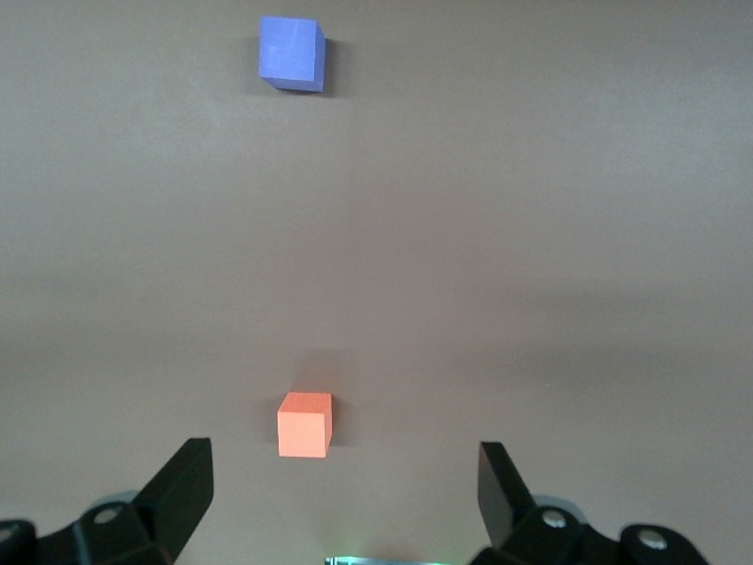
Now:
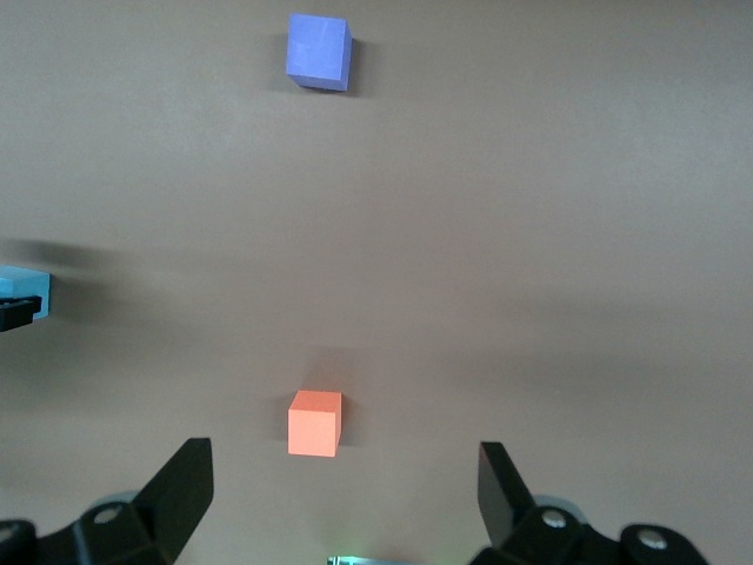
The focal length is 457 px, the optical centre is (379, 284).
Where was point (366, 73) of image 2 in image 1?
[341, 73]
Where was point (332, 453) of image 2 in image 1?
[323, 454]
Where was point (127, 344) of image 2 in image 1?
[116, 352]
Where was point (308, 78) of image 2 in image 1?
[282, 80]
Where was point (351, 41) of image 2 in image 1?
[324, 42]
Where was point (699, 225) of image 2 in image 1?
[682, 213]
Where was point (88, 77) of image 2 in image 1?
[65, 87]
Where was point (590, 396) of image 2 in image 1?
[580, 388]
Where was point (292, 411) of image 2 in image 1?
[281, 413]
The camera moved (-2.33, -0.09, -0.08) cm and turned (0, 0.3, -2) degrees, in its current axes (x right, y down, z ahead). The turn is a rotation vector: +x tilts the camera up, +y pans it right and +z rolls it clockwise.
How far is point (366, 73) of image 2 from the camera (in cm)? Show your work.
Match in image 1: (341, 73)
Lens distortion: small
Corrected for the turn = (341, 73) rotated by (0, -0.3, 2) degrees = (346, 72)
Disparity in x = 346 - 366 = -20 px
Pixels from centre = 346 - 379 = -33 px
Depth = (focal length · move right - pixels from centre · move ahead) / disparity = (457 · (-2.33) - (-33) · (-0.08)) / (-20) = (-1064.81 - 2.64) / (-20) = -1067.45 / (-20) = 53.4 cm
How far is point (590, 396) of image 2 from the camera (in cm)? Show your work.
Match in image 1: (580, 388)
Lens distortion: small
Corrected for the turn = (580, 388) rotated by (0, -0.3, 2) degrees = (573, 395)
Disparity in x = 573 - 590 = -17 px
Pixels from centre = 573 - 379 = 194 px
Depth = (focal length · move right - pixels from centre · move ahead) / disparity = (457 · (-2.33) - 194 · (-0.08)) / (-17) = (-1064.81 - (-15.52)) / (-17) = -1049.29 / (-17) = 61.7 cm
